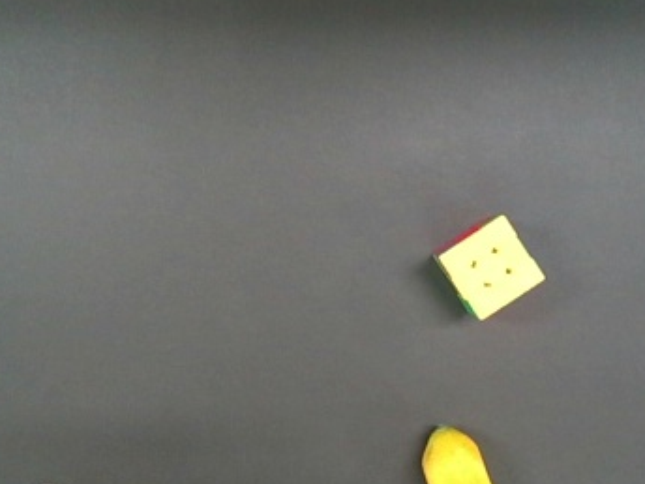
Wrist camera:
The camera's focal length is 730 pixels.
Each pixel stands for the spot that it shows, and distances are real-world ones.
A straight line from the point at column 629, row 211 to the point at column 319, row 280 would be 25.4 cm long.
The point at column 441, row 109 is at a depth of 57.6 cm.
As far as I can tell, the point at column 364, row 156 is 57.8 cm from the camera.
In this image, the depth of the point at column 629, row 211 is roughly 57.2 cm.
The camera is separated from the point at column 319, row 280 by 58.0 cm.
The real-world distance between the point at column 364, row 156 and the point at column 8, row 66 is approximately 29.1 cm.
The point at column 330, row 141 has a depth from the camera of 57.8 cm.
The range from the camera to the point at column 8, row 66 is 58.5 cm.
